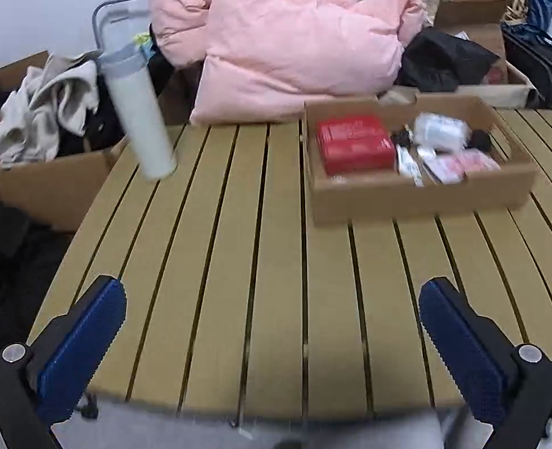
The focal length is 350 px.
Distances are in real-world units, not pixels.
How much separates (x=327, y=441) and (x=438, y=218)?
296mm

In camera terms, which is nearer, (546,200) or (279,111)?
(546,200)

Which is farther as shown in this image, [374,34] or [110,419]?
[110,419]

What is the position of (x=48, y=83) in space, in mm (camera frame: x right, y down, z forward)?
(-467, -271, 555)

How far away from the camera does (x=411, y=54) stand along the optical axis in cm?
60.3

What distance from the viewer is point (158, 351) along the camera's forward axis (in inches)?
13.19

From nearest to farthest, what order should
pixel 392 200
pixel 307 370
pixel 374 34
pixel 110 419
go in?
1. pixel 307 370
2. pixel 392 200
3. pixel 374 34
4. pixel 110 419

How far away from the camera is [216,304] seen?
0.370 metres

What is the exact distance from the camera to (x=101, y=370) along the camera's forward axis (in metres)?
0.320

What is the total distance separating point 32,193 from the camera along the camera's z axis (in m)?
0.666

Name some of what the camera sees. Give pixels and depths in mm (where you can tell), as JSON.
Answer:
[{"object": "slatted wooden table", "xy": [251, 270], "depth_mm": 398}, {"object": "pink-printed packet", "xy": [466, 163]}, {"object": "shallow cardboard box", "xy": [421, 197], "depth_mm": 386}, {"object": "red box", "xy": [353, 143], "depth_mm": 474}, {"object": "pink duvet", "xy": [285, 33], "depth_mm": 511}, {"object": "white pack", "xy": [441, 129], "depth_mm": 461}]

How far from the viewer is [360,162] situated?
1.527ft

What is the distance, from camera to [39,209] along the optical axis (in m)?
0.695

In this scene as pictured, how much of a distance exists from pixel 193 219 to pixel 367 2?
572 millimetres

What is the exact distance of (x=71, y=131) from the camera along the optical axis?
0.625 metres

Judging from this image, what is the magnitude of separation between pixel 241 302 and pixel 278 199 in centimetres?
16.3

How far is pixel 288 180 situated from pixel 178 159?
205 mm

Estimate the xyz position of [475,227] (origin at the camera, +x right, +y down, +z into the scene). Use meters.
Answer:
(0.252, 0.011, 0.391)
